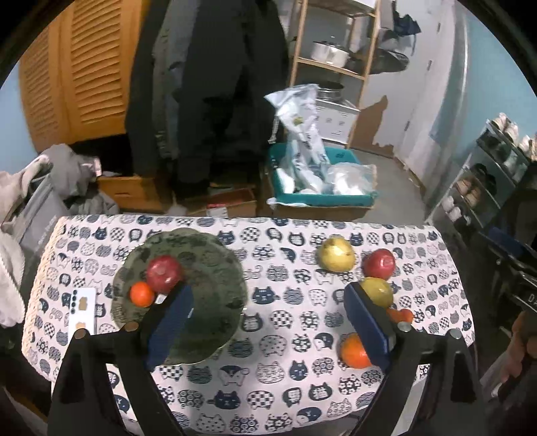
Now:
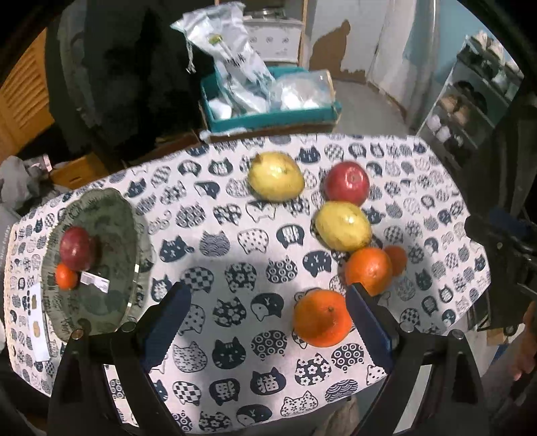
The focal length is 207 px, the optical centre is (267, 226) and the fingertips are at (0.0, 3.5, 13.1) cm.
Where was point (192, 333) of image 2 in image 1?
[275, 355]
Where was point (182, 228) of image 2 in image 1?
[271, 281]
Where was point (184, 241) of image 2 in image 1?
[273, 291]
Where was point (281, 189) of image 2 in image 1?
[342, 266]
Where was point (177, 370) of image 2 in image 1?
[257, 382]
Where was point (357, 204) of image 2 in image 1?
[385, 280]
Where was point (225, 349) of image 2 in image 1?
[297, 367]
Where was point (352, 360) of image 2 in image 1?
[374, 380]
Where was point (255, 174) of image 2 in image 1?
[328, 252]
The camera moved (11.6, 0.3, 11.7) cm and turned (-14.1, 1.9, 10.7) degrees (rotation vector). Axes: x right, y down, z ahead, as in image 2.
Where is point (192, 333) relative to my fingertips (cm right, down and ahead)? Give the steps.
Same point in image 1: (275, 355)
Lens distortion: too large to triangulate
Depth: about 19.7 cm
Right of the camera: about -8.3 cm
Down from the camera: about 12.0 cm
From the fingertips = (right, down, depth) - fingertips = (-8.3, 12.0, 19.7) - (0.0, 3.5, 13.1) = (-8.3, 8.5, 6.6) cm
Between the fingers? no
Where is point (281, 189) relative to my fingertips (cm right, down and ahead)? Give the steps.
Same point in image 1: (342, 266)
Lens distortion: too large to triangulate
Depth: about 26.1 cm
Right of the camera = (x - centre x) * depth / focal length = (281 - 267) * 26.1 / 207 = 1.8 cm
Down from the camera = (y - centre y) * depth / focal length = (189 - 226) * 26.1 / 207 = -4.7 cm
From the fingertips = (right, down, depth) - fingertips = (1.8, -4.7, 26.1) - (0.0, 3.5, 13.1) = (1.8, -8.2, 13.0) cm
Between the fingers? no
